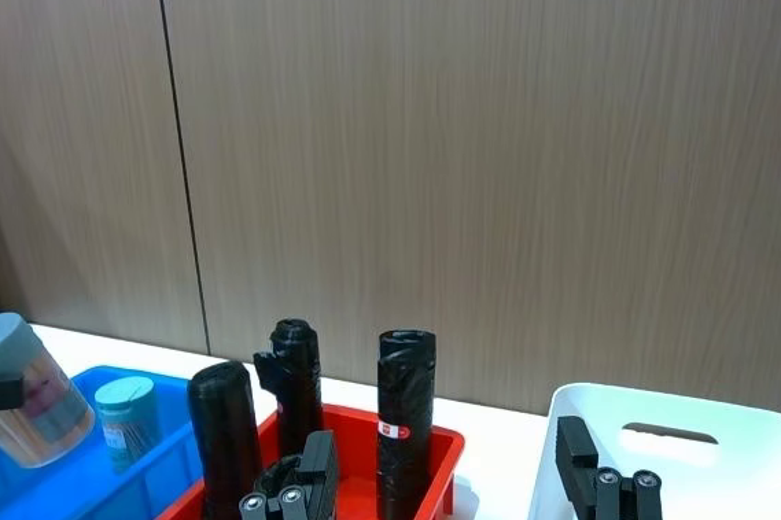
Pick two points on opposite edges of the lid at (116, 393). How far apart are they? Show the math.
Physical size ≈ 5.0 cm
Endpoints: (95, 393), (151, 393)
Size in pixels = 151 − 95 = 56 px
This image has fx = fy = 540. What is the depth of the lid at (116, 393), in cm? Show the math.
Depth = focal length × physical size / size in pixels = 540 × 5.0 / 56 = 48.2 cm
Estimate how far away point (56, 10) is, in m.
0.642
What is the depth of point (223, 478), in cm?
37.0
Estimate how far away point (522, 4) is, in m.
0.501
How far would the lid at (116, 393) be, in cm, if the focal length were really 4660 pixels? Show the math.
Depth = focal length × physical size / size in pixels = 4660 × 5.0 / 56 = 416.1 cm
